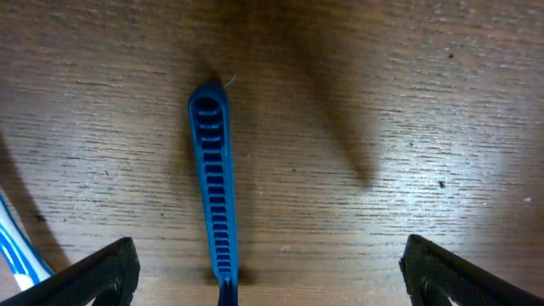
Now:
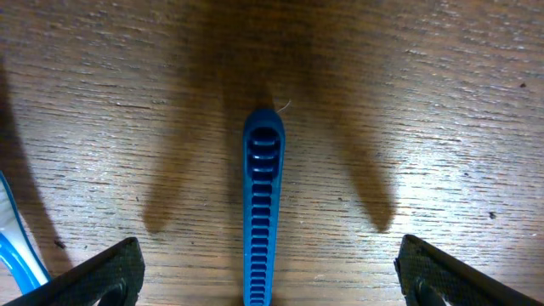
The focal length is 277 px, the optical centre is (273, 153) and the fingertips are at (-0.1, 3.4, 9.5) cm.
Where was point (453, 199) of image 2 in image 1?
[402, 169]
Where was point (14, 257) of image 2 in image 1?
[1, 233]
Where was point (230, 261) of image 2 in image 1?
[200, 233]
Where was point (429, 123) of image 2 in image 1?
[369, 95]
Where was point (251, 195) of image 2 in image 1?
[203, 164]
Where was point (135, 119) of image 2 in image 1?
[96, 96]
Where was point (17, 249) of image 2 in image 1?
[3, 225]
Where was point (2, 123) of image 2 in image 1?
out of view
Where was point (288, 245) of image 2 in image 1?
[251, 216]
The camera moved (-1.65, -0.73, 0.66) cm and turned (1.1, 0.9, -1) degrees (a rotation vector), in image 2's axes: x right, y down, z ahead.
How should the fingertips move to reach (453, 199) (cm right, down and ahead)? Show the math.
Same point in image 1: (402, 169)
Lens distortion: small
Without the rotation = (402, 169) rotated by (-1.1, -0.9, 1) degrees = (397, 176)
Parallax in x = 397 - 453 = -56 px
Pixels from centre = 397 - 273 = 124 px
Depth = (focal length * move right - pixels from centre * move ahead) / parallax = (277 * (-1.65) - 124 * 0.66) / (-56) = (-457.05 - 81.84) / (-56) = -538.89 / (-56) = 9.6 cm
Right of the camera = (x - centre x) * depth / focal length = (453 - 273) * 9.6 / 277 = 6.2 cm
Down from the camera = (y - centre y) * depth / focal length = (199 - 153) * 9.6 / 277 = 1.6 cm
Offset = (right, down, depth) - fingertips = (6.2, 1.6, 9.6) - (-0.1, 3.4, 9.5) = (6.3, -1.8, 0.1) cm
Is that point where the fingertips would close? no
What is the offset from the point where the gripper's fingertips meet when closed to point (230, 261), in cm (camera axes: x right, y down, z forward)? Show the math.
Same point in image 1: (200, 233)
Lens distortion: small
Without the rotation = (200, 233) rotated by (-1.1, -0.9, 1) degrees = (193, 238)
Parallax in x = 193 - 230 = -37 px
Pixels from centre = 193 - 273 = -80 px
Depth = (focal length * move right - pixels from centre * move ahead) / parallax = (277 * (-1.65) - (-80) * 0.66) / (-37) = (-457.05 - (-52.8)) / (-37) = -404.25 / (-37) = 10.9 cm
Right of the camera = (x - centre x) * depth / focal length = (230 - 273) * 10.9 / 277 = -1.7 cm
Down from the camera = (y - centre y) * depth / focal length = (261 - 153) * 10.9 / 277 = 4.2 cm
Offset = (right, down, depth) - fingertips = (-1.7, 4.2, 10.9) - (-0.1, 3.4, 9.5) = (-1.6, 0.8, 1.4) cm
Is that point where the fingertips would close? maybe
